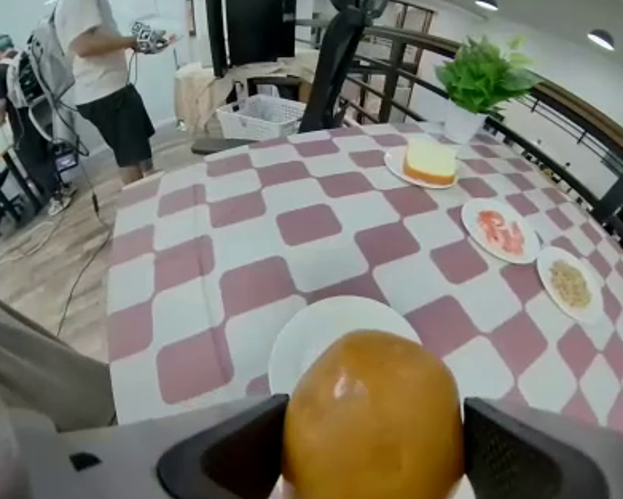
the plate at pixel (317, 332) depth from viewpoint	23.2 centimeters.
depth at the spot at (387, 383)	6.1 centimeters.
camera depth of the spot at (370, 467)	4.9 centimeters.
